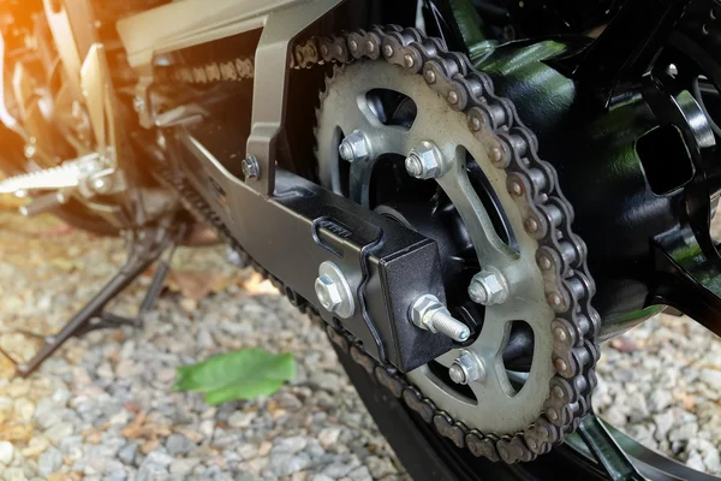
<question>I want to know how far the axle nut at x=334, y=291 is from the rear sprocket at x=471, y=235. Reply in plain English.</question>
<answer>That's roughly 0.075 m.</answer>
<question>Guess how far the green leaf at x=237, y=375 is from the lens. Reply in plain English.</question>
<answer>Roughly 0.900 m.</answer>
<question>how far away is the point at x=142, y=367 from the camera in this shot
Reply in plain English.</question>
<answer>Depth: 0.936 m.</answer>
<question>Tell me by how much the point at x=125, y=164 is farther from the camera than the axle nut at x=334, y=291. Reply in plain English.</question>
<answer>Something like 0.260 m.</answer>
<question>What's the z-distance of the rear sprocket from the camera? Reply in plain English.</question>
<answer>Looks like 0.581 m.</answer>
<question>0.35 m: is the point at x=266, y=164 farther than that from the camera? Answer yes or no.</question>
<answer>Yes.</answer>
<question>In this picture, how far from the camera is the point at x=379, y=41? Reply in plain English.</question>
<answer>Approximately 0.584 m.</answer>
